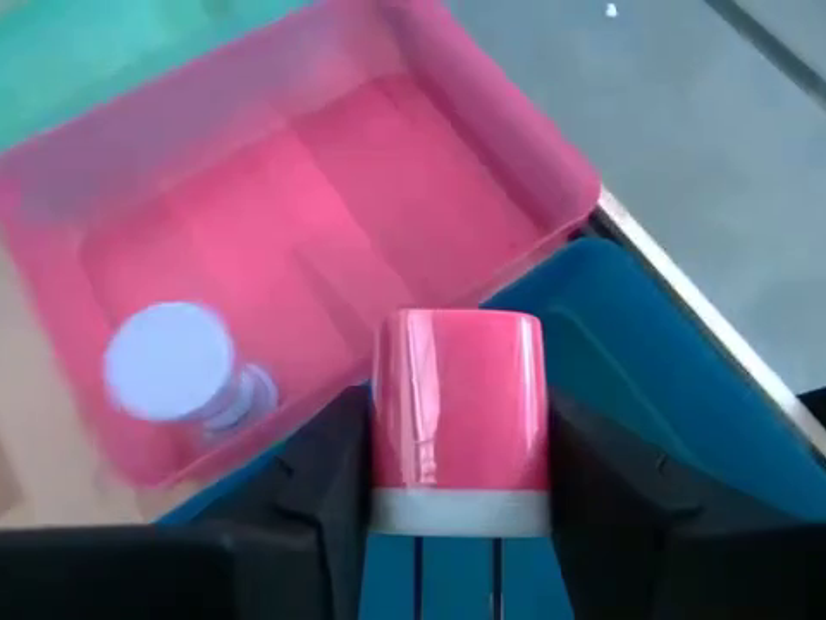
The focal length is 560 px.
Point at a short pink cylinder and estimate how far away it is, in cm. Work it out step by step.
Pixel: (458, 414)
Edges: (460, 310), (460, 536)
Span in the image = 536 - 310 = 226 px
Real span ≈ 3.6 cm
Depth = focal length × real span / span in the image = 560 × 3.6 / 226 = 8.9 cm
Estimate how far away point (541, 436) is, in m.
0.09
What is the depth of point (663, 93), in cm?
40.8
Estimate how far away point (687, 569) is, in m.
0.06
